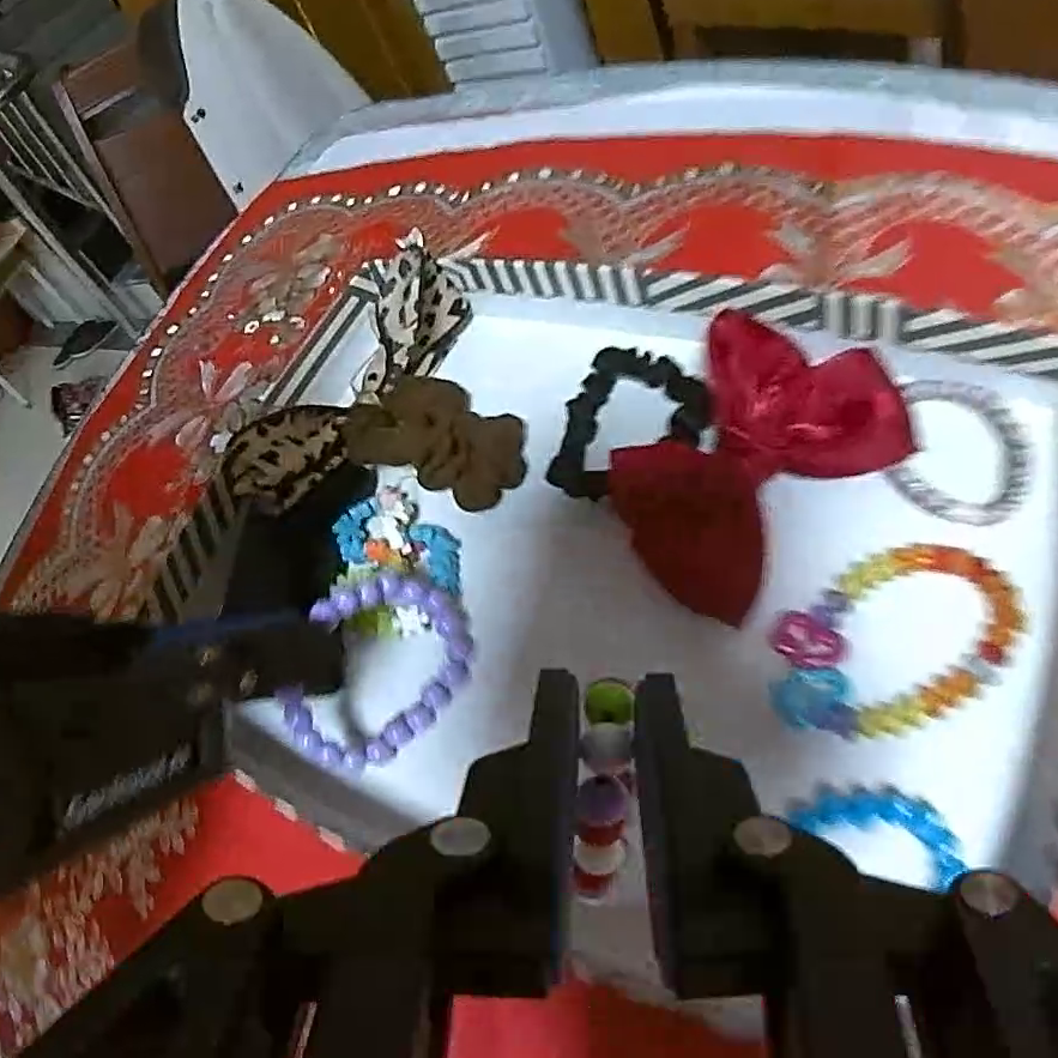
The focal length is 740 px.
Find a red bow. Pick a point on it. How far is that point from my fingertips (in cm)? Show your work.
Where the fingertips would meet: pixel (600, 706), depth ≈ 12.9 cm
Red bow: pixel (783, 412), depth ≈ 24.3 cm
Ahead = object depth - fingertip depth = 24.3 - 12.9 = 11.4 cm
Right of the fingertips ≈ 6.3 cm
Down from the fingertips ≈ -6.7 cm
Total distance = √(ahead² + right² + down²) = √(11.4² + 6.3² + (-6.7)²) = 14.6 cm
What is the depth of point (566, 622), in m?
0.246
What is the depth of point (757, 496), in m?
0.241
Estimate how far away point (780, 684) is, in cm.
21.5
